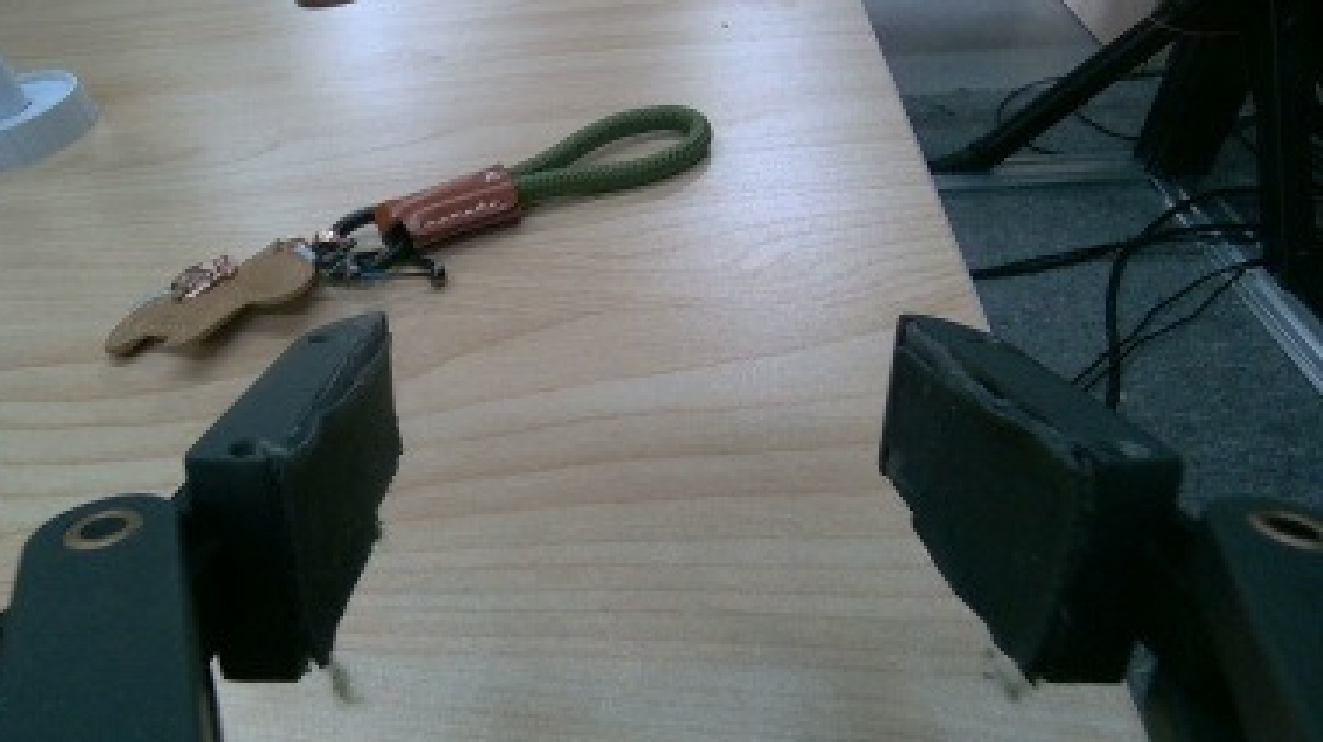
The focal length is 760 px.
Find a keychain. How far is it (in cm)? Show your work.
Pixel: (474, 204)
Opposite edges: (111, 349), (707, 135)
Size in the image = √((707 - 111)² + (349 - 135)²) = 633 px
True size ≈ 17.6 cm
Depth = focal length · true size / size in the image = 760 · 17.6 / 633 = 21.1 cm
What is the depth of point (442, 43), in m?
0.327
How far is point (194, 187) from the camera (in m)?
0.263
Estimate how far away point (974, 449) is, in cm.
7.8
